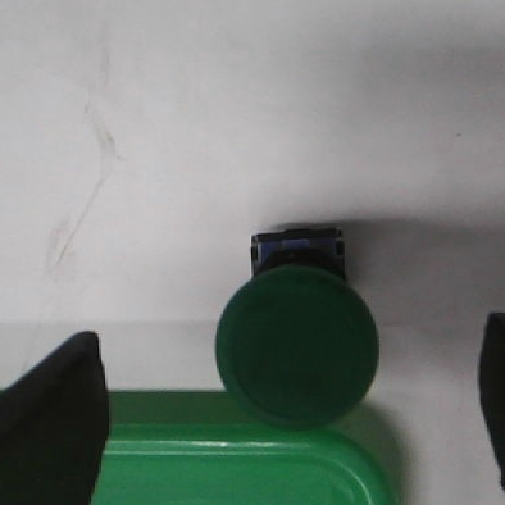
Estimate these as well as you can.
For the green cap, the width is 0.038 m.
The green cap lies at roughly 0.148 m from the camera.
